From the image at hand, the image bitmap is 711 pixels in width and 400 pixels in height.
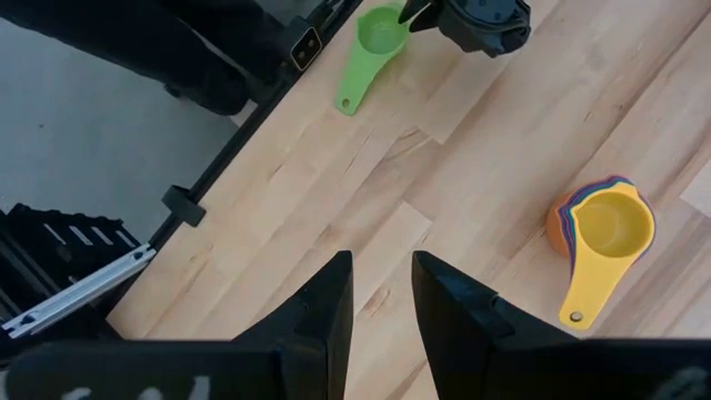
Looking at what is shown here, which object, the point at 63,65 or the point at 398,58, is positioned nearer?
the point at 398,58

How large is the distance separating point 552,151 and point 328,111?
10.41 inches

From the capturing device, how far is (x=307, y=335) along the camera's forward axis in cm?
6.0

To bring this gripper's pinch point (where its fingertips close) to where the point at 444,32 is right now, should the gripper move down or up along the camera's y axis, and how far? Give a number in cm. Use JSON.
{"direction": "up", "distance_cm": 16.9}

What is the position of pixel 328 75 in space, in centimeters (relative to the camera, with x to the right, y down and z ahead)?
(-3.0, -15.8, 45.6)

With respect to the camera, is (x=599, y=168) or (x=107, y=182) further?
(x=107, y=182)

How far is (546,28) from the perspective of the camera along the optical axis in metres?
0.425

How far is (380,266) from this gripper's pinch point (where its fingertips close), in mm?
319

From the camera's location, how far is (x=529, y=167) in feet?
1.348

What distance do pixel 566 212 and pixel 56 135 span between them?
1670 mm

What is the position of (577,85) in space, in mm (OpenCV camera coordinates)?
(257, -133, 413)

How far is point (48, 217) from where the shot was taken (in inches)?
20.93

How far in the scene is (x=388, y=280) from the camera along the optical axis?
419 millimetres

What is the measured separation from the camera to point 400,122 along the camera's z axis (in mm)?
437

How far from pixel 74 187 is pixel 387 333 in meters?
1.383

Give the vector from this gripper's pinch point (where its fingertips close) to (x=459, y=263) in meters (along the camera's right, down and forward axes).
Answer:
(0.110, 0.052, 0.301)

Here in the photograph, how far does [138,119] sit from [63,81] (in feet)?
1.237

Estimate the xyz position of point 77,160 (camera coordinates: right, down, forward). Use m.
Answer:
(-1.000, -0.149, 1.317)

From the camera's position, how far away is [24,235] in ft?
1.592

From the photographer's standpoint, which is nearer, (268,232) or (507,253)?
(507,253)

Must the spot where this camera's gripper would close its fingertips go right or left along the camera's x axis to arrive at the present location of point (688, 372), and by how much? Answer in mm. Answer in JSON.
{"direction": "right", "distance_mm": 24}

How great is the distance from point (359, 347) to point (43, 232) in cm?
46.5

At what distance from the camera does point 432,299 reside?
88 mm

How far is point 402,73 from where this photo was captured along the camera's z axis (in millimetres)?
443

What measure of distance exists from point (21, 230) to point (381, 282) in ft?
1.594
